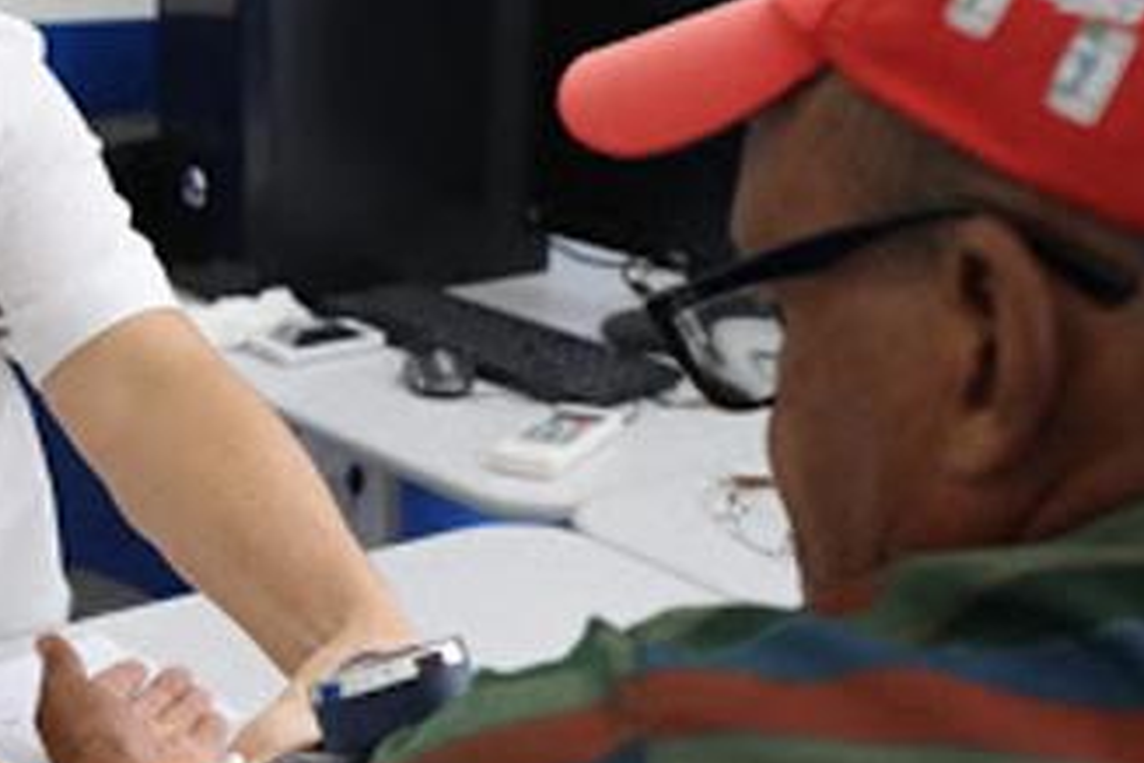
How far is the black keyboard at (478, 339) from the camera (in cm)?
222.5
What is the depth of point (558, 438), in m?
1.960
